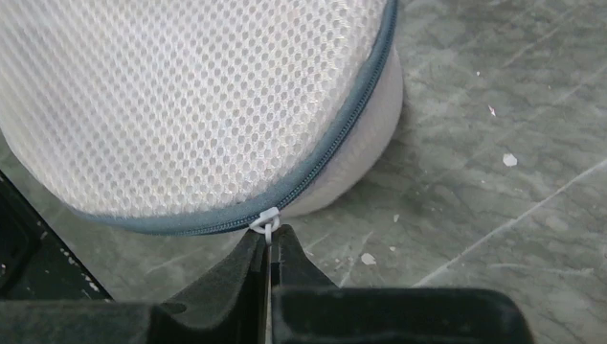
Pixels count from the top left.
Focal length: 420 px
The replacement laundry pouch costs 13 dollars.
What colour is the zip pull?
White
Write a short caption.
A gripper at work on a zipped fabric item.
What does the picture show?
A dark gripper holds the pull of a zip on a white, textured fabric item with blue-grey trim, above a grey marbled surface with a few pale specks.
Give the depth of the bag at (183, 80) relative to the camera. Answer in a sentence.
I'd say 141 millimeters.
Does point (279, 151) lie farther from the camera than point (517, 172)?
no
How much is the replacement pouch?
The replacement pouch costs 13 dollars.
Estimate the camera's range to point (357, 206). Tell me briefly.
Around 251 millimeters.
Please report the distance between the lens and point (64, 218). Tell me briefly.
Looks like 331 millimeters.
